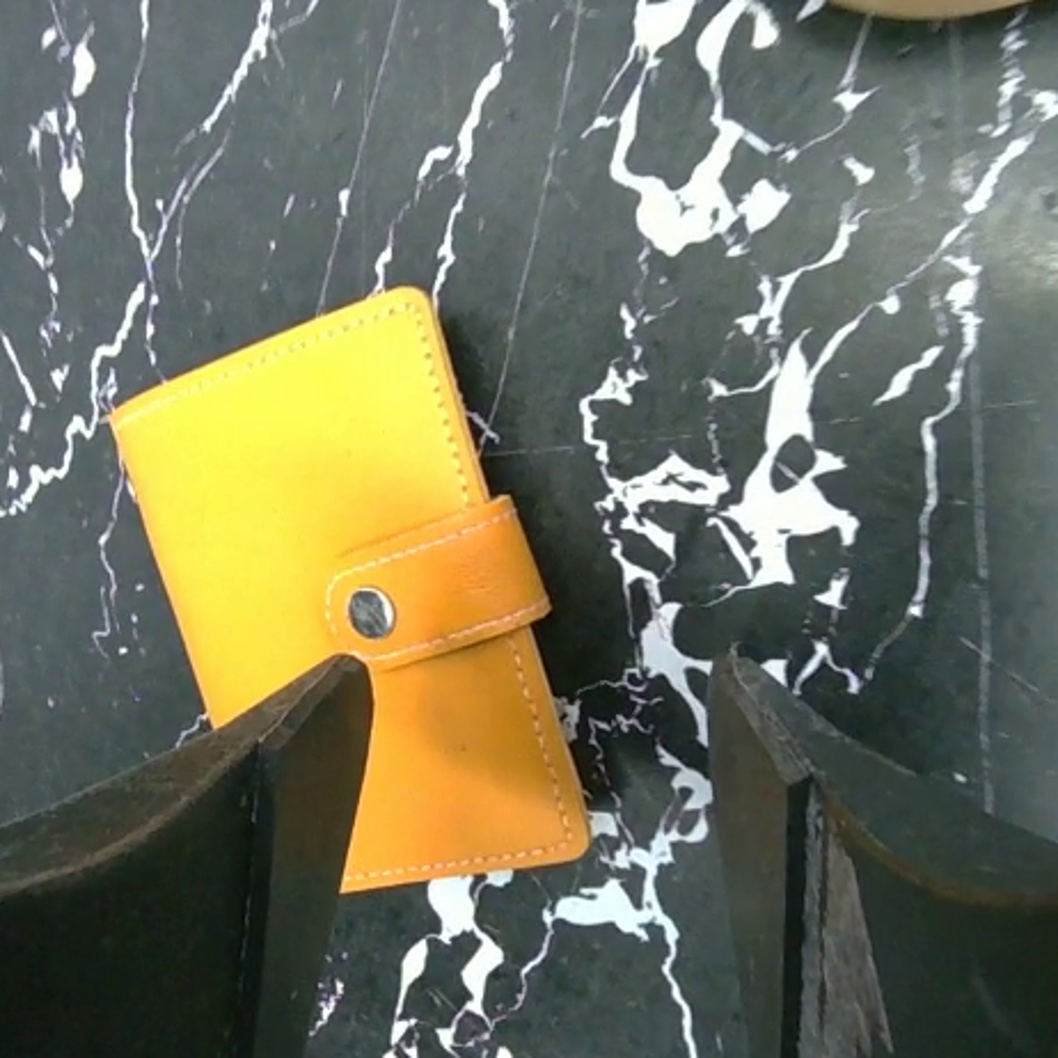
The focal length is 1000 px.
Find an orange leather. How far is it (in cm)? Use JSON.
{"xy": [294, 452], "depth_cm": 17.9}
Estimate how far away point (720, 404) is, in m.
0.167
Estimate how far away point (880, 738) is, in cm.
16.7
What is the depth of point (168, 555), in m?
0.193
